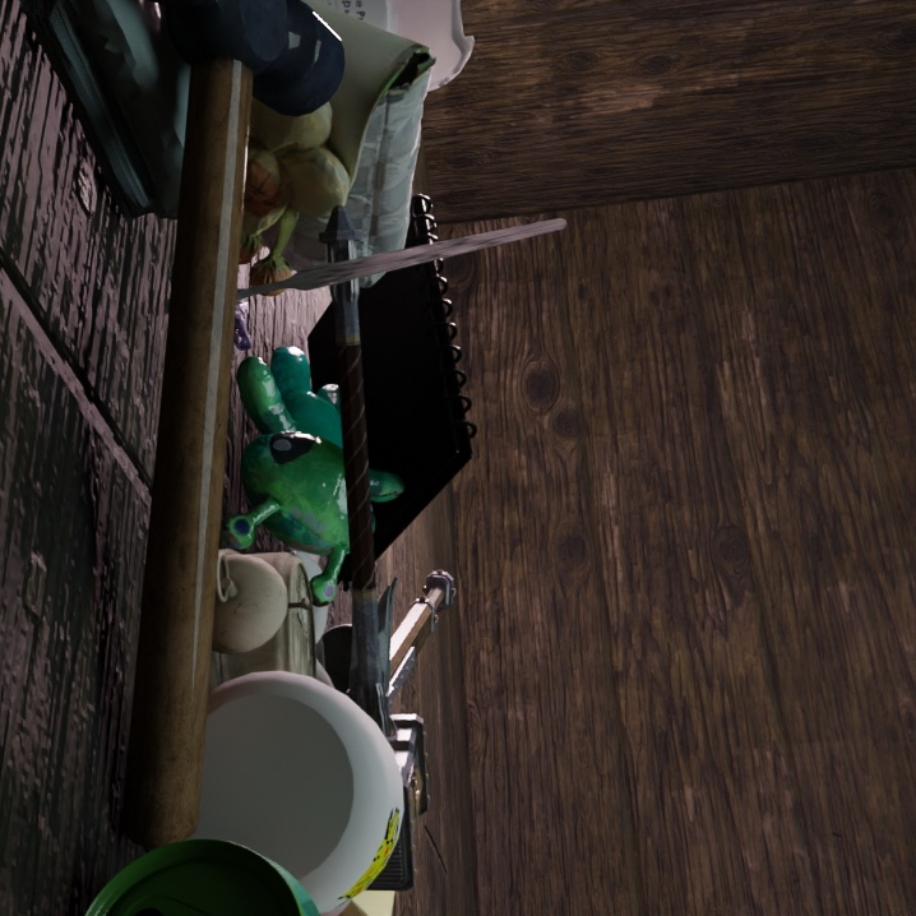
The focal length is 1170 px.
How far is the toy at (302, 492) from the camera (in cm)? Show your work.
Edge pixels: (235, 377), (404, 489)
Real size across the line of sight ≈ 11.7 cm
Size in the image = √((404 − 235)² + (489 − 377)²) = 203 px
Depth = focal length × real size ÷ size in the image = 1170 × 11.7 ÷ 203 = 67.4 cm
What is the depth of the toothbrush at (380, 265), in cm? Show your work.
Edge pixels: (239, 291), (565, 227)
Real size across the line of sight ≈ 14.6 cm
Size in the image = √((565 − 239)² + (291 − 227)²) = 332 px
Depth = focal length × real size ÷ size in the image = 1170 × 14.6 ÷ 332 = 51.5 cm
